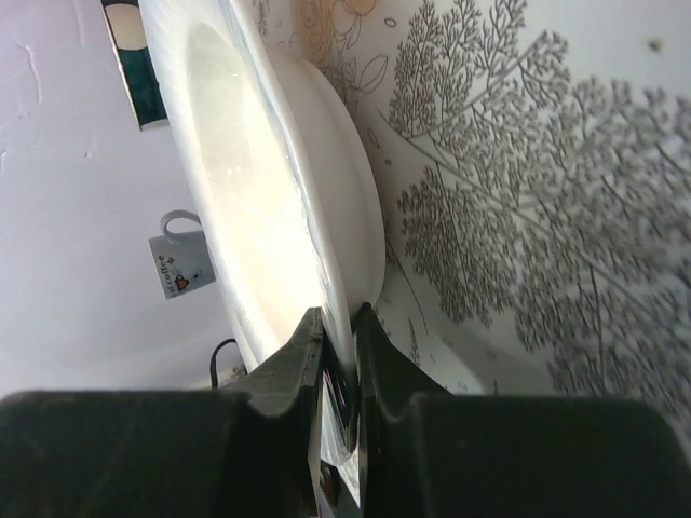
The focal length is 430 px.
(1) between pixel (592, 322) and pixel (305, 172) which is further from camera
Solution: pixel (305, 172)
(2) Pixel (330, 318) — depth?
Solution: 12.1 cm
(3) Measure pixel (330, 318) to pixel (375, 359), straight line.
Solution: 2.7 cm
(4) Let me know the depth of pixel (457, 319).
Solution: 13.5 cm
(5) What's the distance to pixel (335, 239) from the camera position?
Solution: 12.5 cm
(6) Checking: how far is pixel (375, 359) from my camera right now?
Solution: 9.7 cm
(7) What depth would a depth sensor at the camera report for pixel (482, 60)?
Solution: 9.6 cm
